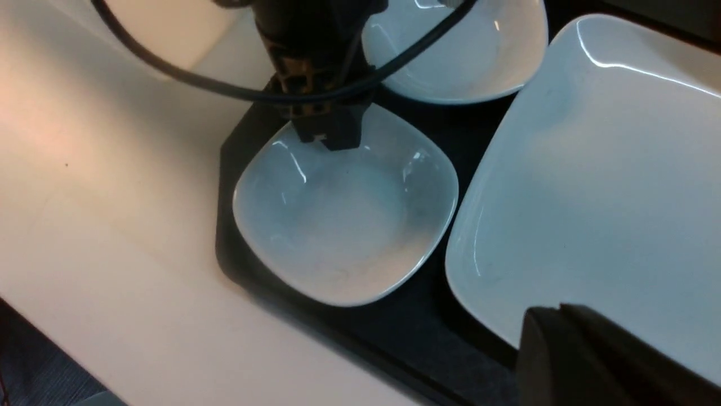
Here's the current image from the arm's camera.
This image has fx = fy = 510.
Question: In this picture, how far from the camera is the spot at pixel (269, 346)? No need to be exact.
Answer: Close to 31 cm.

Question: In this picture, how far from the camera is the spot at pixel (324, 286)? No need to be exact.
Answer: Close to 31 cm.

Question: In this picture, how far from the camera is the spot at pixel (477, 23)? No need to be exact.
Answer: Close to 38 cm.

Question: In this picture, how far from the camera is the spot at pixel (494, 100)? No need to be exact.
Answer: Close to 36 cm.

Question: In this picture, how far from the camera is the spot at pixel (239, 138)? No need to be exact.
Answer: Close to 36 cm.

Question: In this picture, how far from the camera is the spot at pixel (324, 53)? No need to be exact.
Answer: Close to 25 cm.

